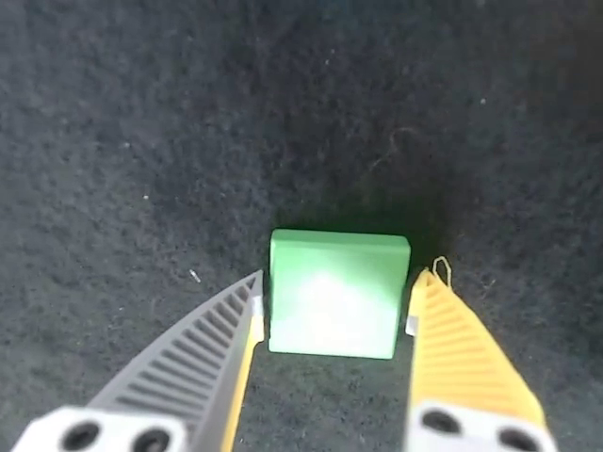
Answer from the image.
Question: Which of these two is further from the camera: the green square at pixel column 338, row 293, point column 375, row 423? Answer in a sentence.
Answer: Point column 375, row 423 is deeper.

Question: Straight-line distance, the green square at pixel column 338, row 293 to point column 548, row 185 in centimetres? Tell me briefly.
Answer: Just about 5.7 cm.

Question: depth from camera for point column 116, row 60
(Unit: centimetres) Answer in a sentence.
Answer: The depth is 10.6 cm.

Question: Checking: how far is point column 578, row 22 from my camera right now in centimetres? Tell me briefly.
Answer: Around 9.1 cm.

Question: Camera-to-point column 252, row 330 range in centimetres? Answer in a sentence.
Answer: The camera is 10.9 cm from point column 252, row 330.

